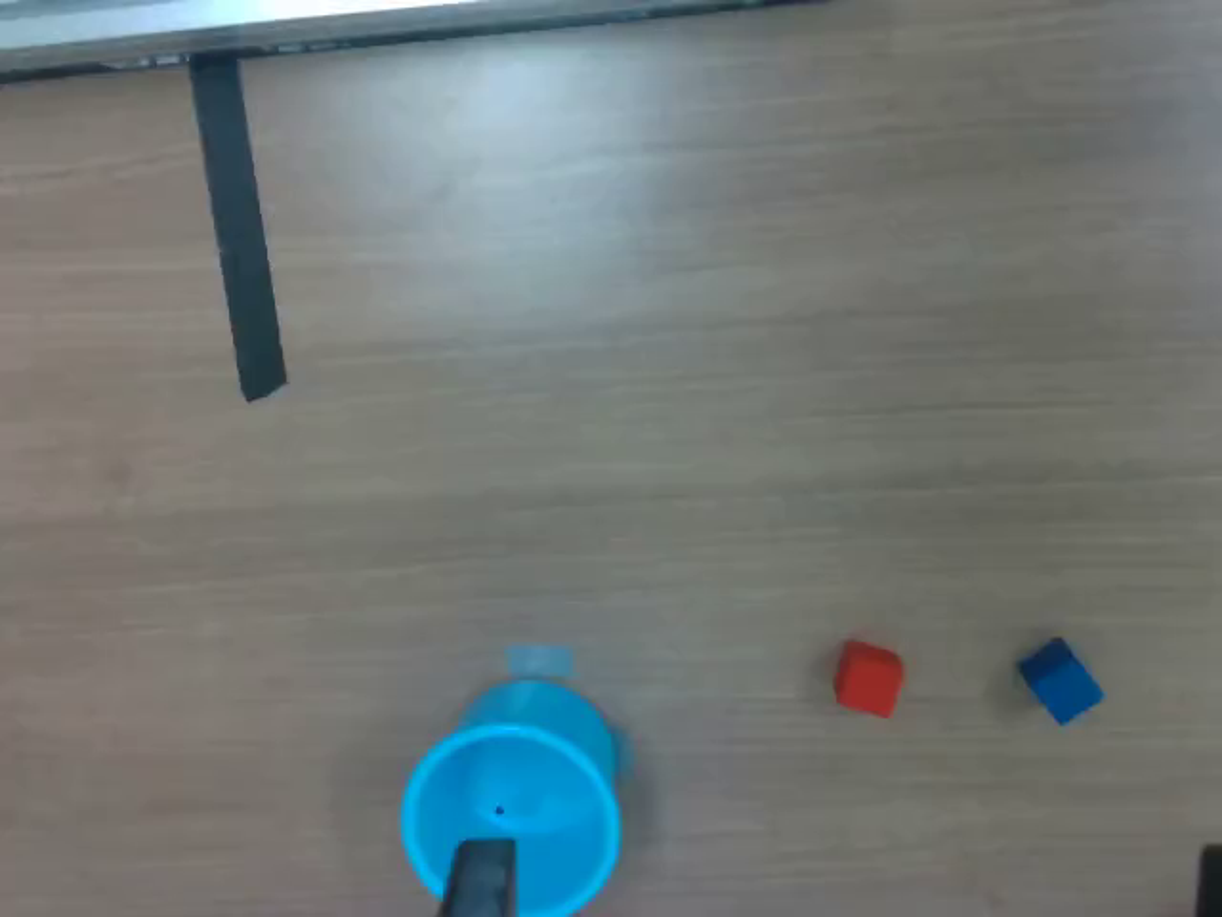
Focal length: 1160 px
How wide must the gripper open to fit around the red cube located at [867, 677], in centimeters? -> 3.2 cm.
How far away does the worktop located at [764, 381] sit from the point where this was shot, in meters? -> 0.549 m.
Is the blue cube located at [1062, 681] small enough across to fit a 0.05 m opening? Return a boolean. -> True
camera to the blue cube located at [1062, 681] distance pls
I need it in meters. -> 0.541 m.
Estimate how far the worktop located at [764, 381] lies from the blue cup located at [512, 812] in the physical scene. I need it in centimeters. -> 25.5 cm.
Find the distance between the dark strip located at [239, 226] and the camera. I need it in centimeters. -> 55.5 cm.
